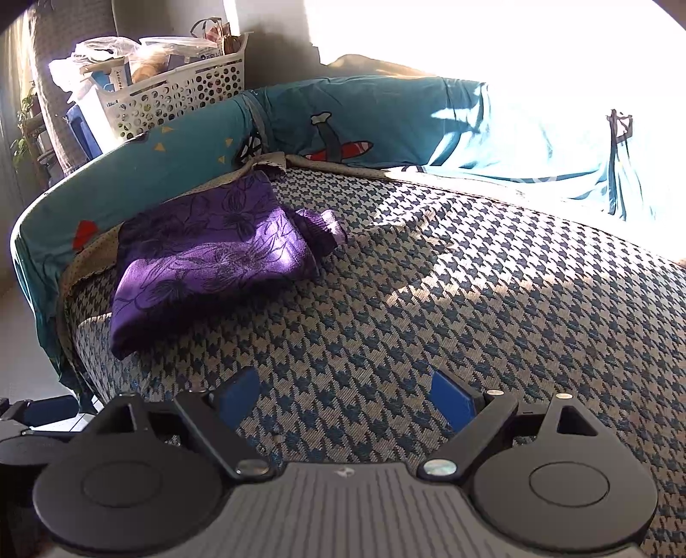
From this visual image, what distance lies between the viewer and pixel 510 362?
0.818 ft

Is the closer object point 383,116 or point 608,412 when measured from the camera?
point 608,412

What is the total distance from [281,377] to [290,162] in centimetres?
49.2

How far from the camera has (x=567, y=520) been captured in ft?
0.113

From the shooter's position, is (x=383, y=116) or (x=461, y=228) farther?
(x=383, y=116)

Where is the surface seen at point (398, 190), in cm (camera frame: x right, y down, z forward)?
(8.4, -16.8, 48.1)

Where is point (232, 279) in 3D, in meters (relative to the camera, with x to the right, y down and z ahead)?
(-0.109, -0.018, 0.298)

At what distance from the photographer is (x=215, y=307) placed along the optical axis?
0.974ft

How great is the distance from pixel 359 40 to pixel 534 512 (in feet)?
2.402

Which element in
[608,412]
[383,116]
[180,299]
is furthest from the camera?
[383,116]

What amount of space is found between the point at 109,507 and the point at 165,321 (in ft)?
0.909

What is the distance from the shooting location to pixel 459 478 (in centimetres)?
5.4

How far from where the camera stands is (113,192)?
418mm

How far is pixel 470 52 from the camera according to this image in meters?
0.413

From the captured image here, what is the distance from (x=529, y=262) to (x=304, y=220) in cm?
27.1

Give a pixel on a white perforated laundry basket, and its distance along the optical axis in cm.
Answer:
(172, 86), 48.7 cm

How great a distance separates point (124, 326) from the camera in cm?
26.3

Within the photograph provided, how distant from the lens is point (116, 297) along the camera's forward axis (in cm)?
30.1
